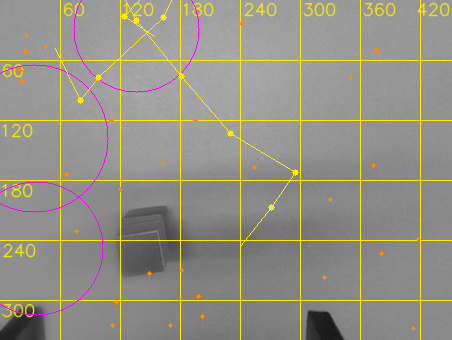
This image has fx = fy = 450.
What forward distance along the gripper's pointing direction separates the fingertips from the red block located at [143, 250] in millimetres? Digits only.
318
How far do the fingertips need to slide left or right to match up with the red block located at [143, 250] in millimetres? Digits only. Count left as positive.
58
